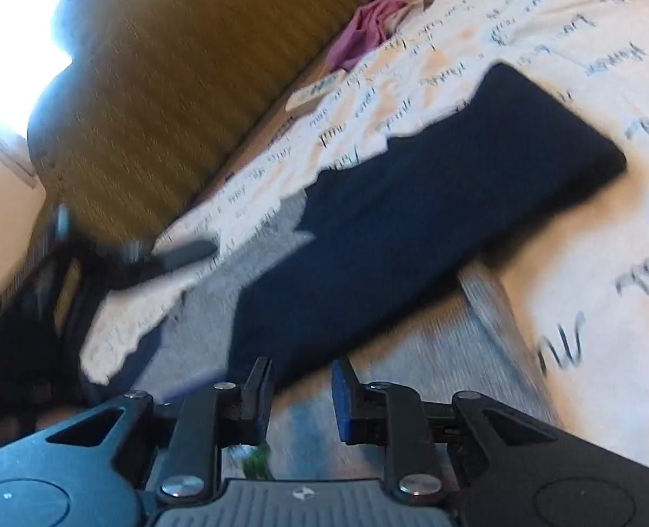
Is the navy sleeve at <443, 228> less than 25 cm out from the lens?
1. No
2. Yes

2

